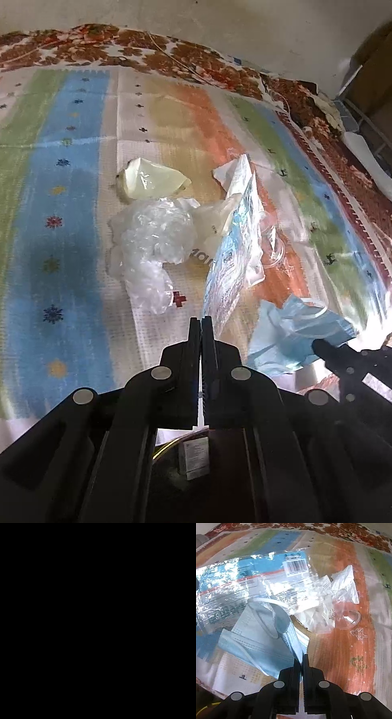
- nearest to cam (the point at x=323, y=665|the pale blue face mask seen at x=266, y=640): pale blue face mask seen at x=266, y=640
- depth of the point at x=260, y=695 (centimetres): 6.6
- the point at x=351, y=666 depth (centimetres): 21.3
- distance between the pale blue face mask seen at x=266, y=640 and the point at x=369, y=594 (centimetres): 34.1
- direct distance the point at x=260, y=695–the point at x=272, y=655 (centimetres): 6.4
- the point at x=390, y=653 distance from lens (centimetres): 23.3
